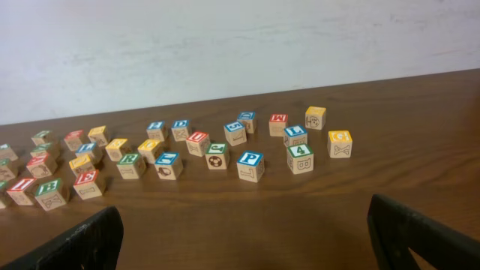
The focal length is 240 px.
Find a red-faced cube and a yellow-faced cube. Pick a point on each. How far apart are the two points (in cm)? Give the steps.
Red-faced cube: at (199, 139), depth ≈ 41.3 cm
Yellow-faced cube: at (99, 136), depth ≈ 48.8 cm
Difference in the image plane ≈ 21.4 cm
Depth difference = 48.8 - 41.3 = 7.5 cm
Total distance = √(difference in the image plane² + depth difference²) = √(21.4² + 7.5²) = 22.7 cm
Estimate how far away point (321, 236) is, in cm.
26.4
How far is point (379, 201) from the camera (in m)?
0.087
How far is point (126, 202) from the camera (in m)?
0.352
